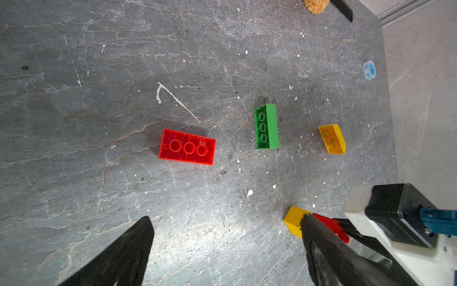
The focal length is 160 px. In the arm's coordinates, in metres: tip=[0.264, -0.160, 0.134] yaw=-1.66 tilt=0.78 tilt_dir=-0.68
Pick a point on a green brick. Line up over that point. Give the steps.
Green brick: pixel (267, 137)
Where the gripper would land: (181, 194)
Offset right in the picture ≈ 0.120 m
Offset up in the picture ≈ 0.072 m
Picture right, in the arm's axes = (cos(yaw), sin(yaw)) = (cos(-1.66), sin(-1.66)) = (-0.089, -0.996)
Picture up, in the arm's axes = (-sin(yaw), cos(yaw)) = (0.996, -0.089)
Move = offset right × picture right + offset up × picture up = 0.120 × (-0.089, -0.996) + 0.072 × (0.996, -0.089) = (0.061, -0.126) m
Goal = tip + move = (0.264, -0.160) + (0.061, -0.126) = (0.325, -0.286) m
Distance to move = √(0.061² + (-0.126)²) = 0.140 m
Lined up to begin with (within 0.02 m)? 0.140 ≥ 0.02, so no
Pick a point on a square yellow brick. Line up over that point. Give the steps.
Square yellow brick: pixel (295, 213)
Where the gripper would land: (181, 194)
Offset right in the picture ≈ 0.188 m
Offset up in the picture ≈ -0.043 m
Picture right, in the arm's axes = (cos(yaw), sin(yaw)) = (cos(-1.66), sin(-1.66)) = (-0.089, -0.996)
Picture up, in the arm's axes = (-sin(yaw), cos(yaw)) = (0.996, -0.089)
Move = offset right × picture right + offset up × picture up = 0.188 × (-0.089, -0.996) + (-0.043) × (0.996, -0.089) = (-0.060, -0.183) m
Goal = tip + move = (0.264, -0.160) + (-0.060, -0.183) = (0.204, -0.343) m
Distance to move = √((-0.060)² + (-0.183)²) = 0.193 m
Lined up to begin with (within 0.02 m)? 0.193 ≥ 0.02, so no
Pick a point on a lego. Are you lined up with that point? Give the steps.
Lego: pixel (183, 147)
Where the gripper would land: (181, 194)
Offset right in the picture ≈ -0.005 m
Offset up in the picture ≈ 0.053 m
Picture right, in the arm's axes = (cos(yaw), sin(yaw)) = (cos(-1.66), sin(-1.66)) = (-0.089, -0.996)
Picture up, in the arm's axes = (-sin(yaw), cos(yaw)) = (0.996, -0.089)
Move = offset right × picture right + offset up × picture up = -0.005 × (-0.089, -0.996) + 0.053 × (0.996, -0.089) = (0.053, 0.000) m
Goal = tip + move = (0.264, -0.160) + (0.053, 0.000) = (0.317, -0.160) m
Distance to move = √(0.053² + 0.000²) = 0.053 m
Lined up (within 0.02 m)? 0.053 ≥ 0.02, so no
